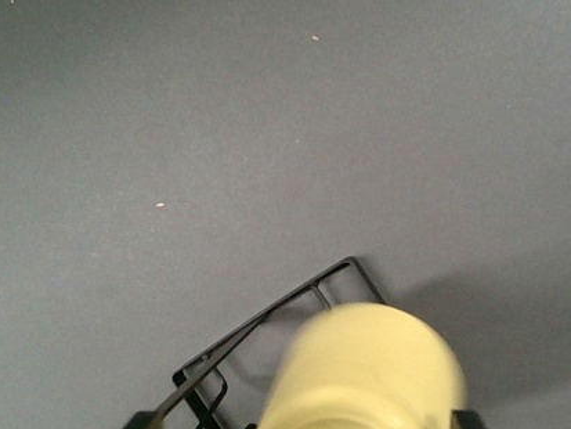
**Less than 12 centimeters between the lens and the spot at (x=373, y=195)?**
no

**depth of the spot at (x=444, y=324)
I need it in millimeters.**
288 millimeters

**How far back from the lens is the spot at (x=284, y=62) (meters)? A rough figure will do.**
0.30 meters

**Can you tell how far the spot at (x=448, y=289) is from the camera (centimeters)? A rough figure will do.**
29 centimeters

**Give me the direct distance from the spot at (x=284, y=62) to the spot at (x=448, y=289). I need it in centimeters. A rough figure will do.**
15 centimeters

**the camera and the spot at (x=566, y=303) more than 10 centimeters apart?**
yes

